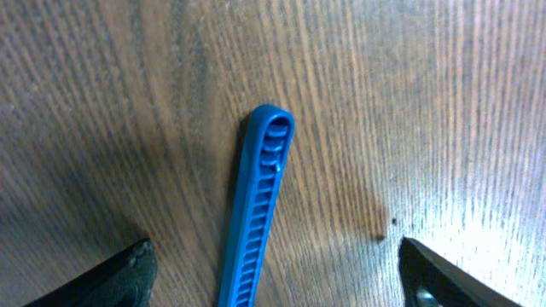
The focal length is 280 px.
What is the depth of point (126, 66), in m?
0.076
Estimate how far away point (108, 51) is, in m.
0.074
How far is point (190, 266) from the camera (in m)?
0.102
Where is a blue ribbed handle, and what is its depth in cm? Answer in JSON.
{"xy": [270, 130], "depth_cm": 7.3}
